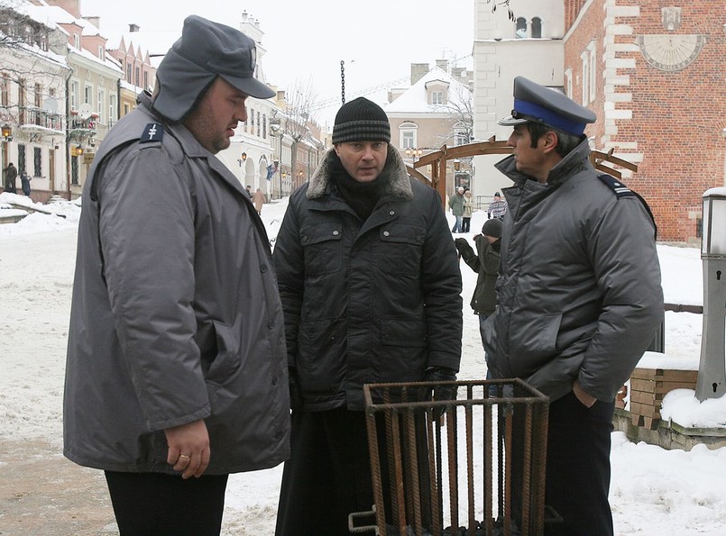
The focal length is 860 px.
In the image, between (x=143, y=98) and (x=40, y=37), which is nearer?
(x=143, y=98)

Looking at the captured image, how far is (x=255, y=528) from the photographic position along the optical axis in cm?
429

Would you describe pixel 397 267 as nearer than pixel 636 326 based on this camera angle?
No

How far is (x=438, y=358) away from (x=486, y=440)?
1.09 m

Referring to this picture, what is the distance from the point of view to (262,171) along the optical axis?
63.7 metres

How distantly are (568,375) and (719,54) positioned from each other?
22632mm

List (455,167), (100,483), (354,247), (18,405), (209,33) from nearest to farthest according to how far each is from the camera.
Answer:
1. (209,33)
2. (354,247)
3. (100,483)
4. (18,405)
5. (455,167)

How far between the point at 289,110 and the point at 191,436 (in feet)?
243

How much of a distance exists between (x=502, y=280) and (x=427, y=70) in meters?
75.5

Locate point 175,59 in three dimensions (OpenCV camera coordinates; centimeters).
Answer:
(-54, -60, 246)

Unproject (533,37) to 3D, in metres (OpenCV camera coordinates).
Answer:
(6.60, -8.93, 33.34)

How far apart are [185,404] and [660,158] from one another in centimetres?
2276

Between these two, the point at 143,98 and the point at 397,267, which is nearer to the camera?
the point at 143,98

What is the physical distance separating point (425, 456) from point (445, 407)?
0.24 metres

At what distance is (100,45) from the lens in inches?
1971

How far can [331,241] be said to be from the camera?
3.48m

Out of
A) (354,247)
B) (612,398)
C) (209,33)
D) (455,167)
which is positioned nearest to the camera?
(209,33)

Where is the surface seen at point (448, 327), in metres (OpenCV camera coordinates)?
(0.35, 0.24, 3.52)

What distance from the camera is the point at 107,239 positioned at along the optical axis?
2.19 meters

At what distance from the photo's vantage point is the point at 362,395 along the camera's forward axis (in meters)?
3.40

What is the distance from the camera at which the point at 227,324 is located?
2.39 meters

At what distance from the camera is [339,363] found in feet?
11.3

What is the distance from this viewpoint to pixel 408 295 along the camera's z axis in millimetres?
3490
